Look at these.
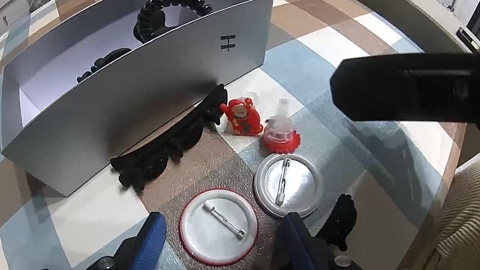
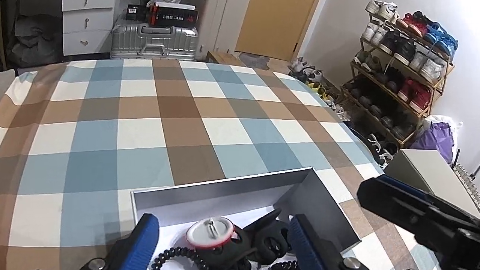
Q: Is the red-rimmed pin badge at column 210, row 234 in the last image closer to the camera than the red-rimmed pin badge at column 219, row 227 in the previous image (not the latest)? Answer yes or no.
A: No
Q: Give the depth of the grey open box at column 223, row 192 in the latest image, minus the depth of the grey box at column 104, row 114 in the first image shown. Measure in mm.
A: 98 millimetres
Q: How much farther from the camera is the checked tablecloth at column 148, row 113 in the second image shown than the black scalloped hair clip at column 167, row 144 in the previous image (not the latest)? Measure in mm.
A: 199 millimetres
